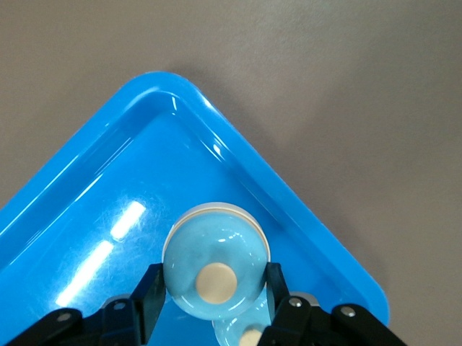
The real width of the bell is roughly 56 mm.
The photo places the bell at a depth of 135 mm.
